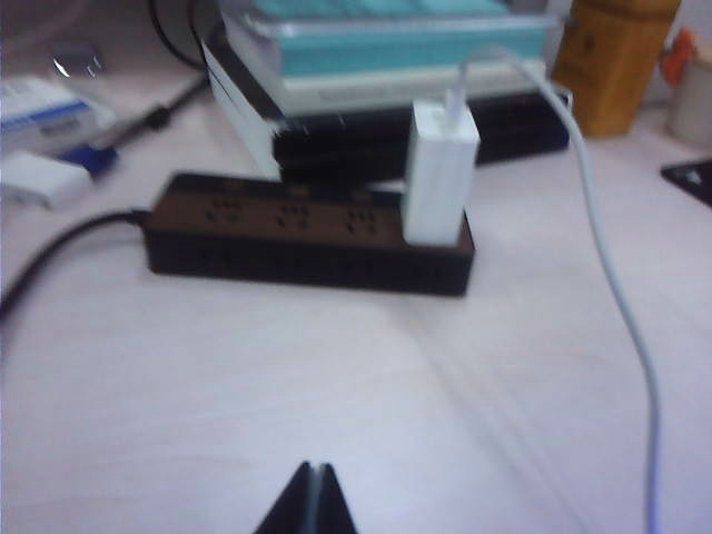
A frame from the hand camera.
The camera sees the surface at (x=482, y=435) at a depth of 0.234m.
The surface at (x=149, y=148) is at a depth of 0.430m.
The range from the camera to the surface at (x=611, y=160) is 0.473m.
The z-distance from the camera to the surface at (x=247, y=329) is 0.277m.
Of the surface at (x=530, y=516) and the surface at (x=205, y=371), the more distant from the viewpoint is the surface at (x=205, y=371).
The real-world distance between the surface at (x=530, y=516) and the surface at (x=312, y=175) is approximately 0.267m.
